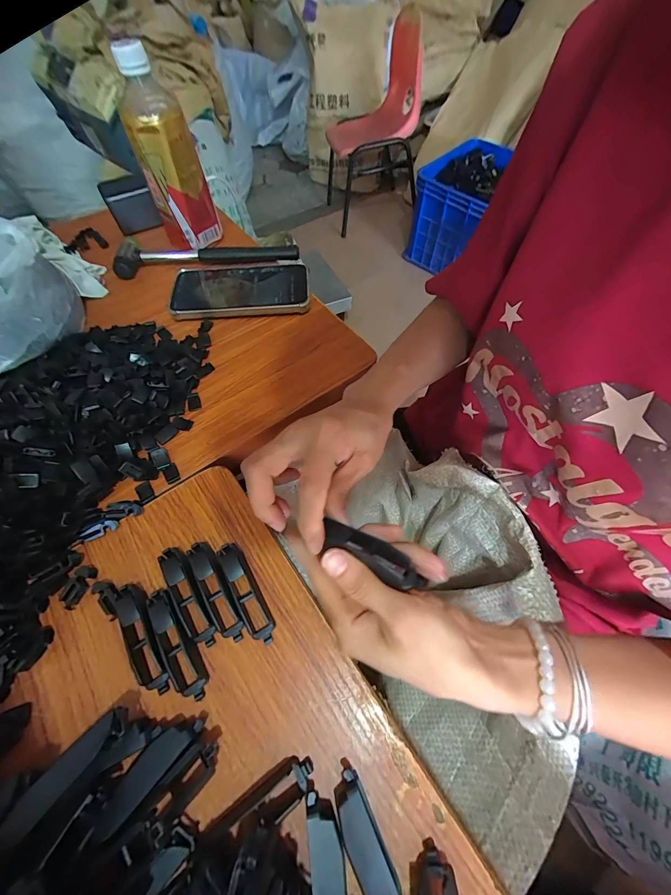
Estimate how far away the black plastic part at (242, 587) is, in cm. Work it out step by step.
Edge pixels: (224, 545), (268, 642)
Physical size: about 8.1 cm
Size in pixels = sqrt((268 - 224)^2 + (642 - 545)^2) = 107 px
Focal length: about 330 px
Depth = focal length * physical size / size in pixels = 330 * 8.1 / 107 = 25.0 cm
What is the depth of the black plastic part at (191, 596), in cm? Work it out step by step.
Edge pixels: (165, 549), (208, 646)
Physical size: about 7.9 cm
Size in pixels = sqrt((208 - 165)^2 + (646 - 549)^2) = 106 px
Depth = focal length * physical size / size in pixels = 330 * 7.9 / 106 = 24.6 cm
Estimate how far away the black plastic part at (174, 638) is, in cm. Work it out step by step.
Edge pixels: (155, 591), (200, 699)
Physical size: about 8.3 cm
Size in pixels = sqrt((200 - 155)^2 + (699 - 591)^2) = 117 px
Depth = focal length * physical size / size in pixels = 330 * 8.3 / 117 = 23.4 cm
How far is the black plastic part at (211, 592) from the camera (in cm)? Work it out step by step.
Edge pixels: (196, 543), (236, 641)
Physical size: about 8.0 cm
Size in pixels = sqrt((236 - 196)^2 + (641 - 543)^2) = 106 px
Depth = focal length * physical size / size in pixels = 330 * 8.0 / 106 = 24.9 cm
